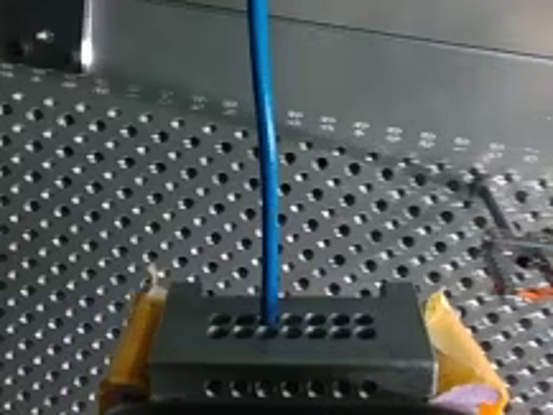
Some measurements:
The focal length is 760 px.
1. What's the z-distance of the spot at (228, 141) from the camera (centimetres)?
46.8 centimeters
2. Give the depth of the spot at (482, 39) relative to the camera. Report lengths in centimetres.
43.2 centimeters
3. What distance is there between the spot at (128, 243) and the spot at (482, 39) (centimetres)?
25.0 centimeters
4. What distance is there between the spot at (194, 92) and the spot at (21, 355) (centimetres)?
22.2 centimeters
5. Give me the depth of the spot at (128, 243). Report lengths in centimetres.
49.4 centimeters
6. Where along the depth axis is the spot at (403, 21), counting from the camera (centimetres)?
43.5 centimeters
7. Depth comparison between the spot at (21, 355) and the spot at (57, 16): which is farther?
the spot at (21, 355)
